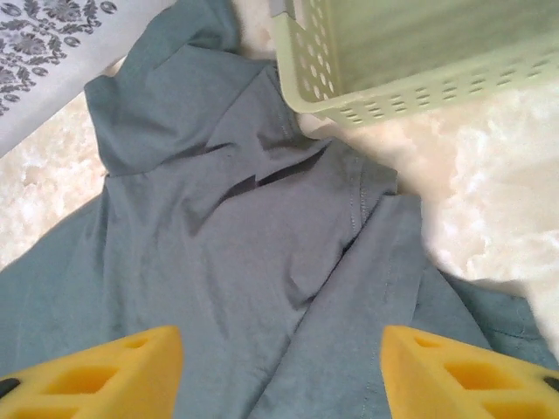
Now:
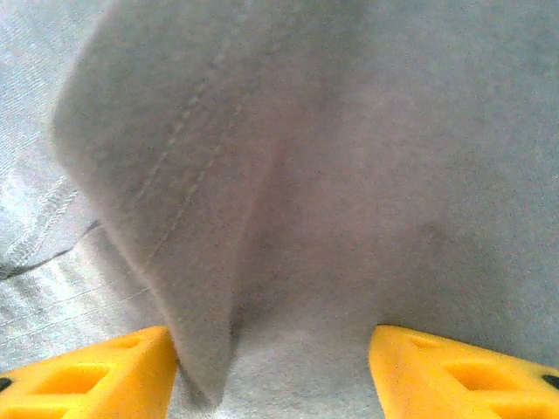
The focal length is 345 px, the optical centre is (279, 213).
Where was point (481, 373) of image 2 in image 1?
on the gripper
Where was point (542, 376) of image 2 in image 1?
on the gripper
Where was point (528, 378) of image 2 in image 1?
on the gripper
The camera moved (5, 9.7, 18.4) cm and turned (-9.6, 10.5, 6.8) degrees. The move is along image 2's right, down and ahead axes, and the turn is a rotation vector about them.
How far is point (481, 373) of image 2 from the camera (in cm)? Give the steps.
Match in image 1: it moves with the camera, so can't triangulate
Estimated depth: about 7.1 cm
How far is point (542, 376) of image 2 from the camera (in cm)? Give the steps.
Match in image 1: it moves with the camera, so can't triangulate
Estimated depth: about 6.4 cm
